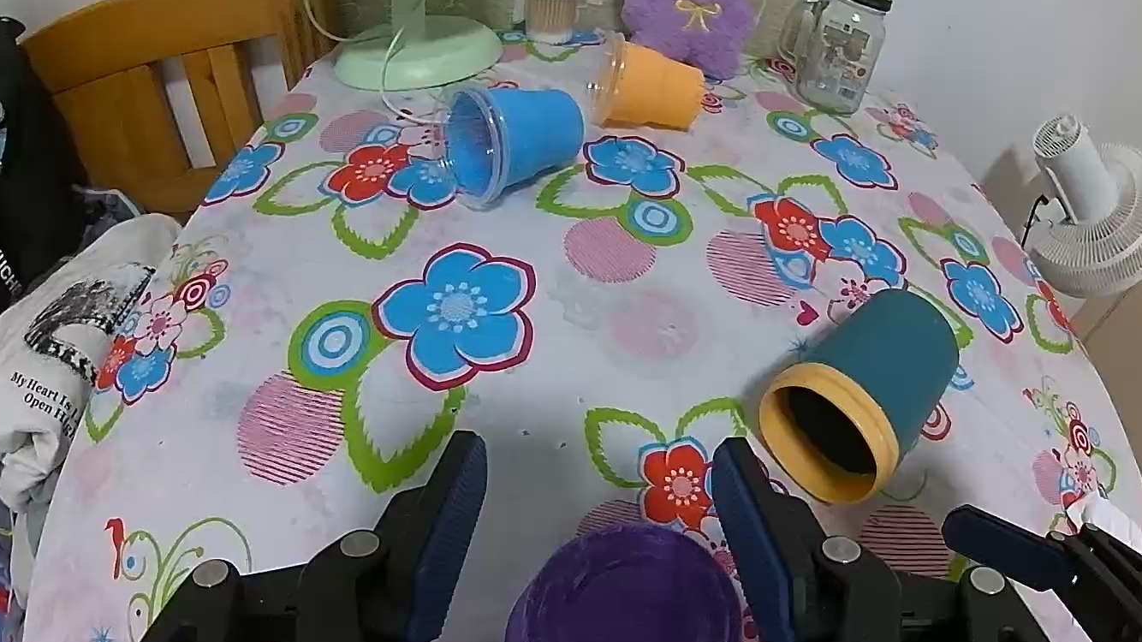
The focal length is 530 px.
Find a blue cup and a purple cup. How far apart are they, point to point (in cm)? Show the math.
Blue cup: pixel (515, 142), depth: about 29.3 cm
Purple cup: pixel (622, 629), depth: about 10.6 cm
Gap in the image plane: about 17.8 cm
Depth gap = 29.3 - 10.6 = 18.7 cm
Distance = sqrt(gap in the image plane^2 + depth gap^2) = sqrt(17.8^2 + 18.7^2) = 25.8 cm
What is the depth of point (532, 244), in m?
0.306
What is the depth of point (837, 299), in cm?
30.3
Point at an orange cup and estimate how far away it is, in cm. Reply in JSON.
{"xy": [650, 87], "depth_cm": 37.3}
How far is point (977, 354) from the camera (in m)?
0.284
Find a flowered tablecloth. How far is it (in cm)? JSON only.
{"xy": [453, 309], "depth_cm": 26.9}
